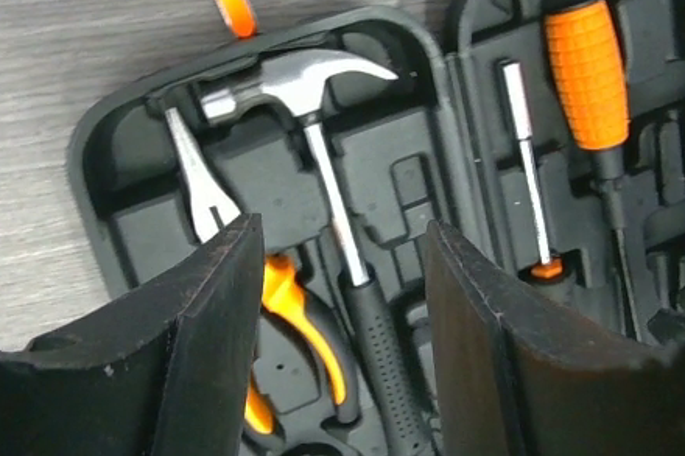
**To set a cup down as far from the ribbed orange tool handle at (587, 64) as possible, which side of the image should it go on, right or left?**
left

**Where should a text box go to avoid covering the ribbed orange tool handle, right or left?**
left

